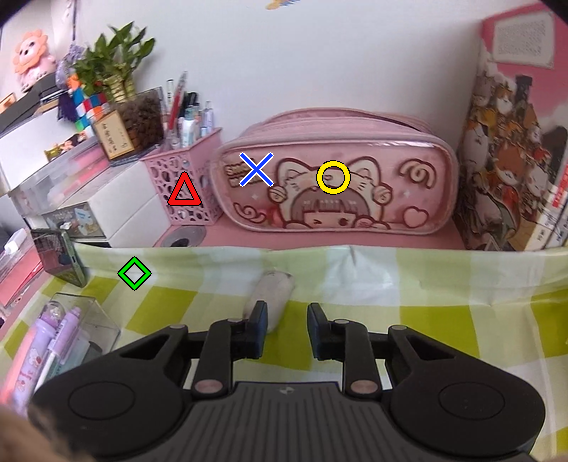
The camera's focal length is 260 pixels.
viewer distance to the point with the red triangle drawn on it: 27.7 cm
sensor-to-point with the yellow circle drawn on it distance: 20.5 cm
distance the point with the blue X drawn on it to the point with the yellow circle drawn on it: 6.4 cm
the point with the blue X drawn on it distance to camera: 21.6 cm
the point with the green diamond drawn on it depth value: 24.4 cm
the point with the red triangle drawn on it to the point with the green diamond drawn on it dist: 10.9 cm
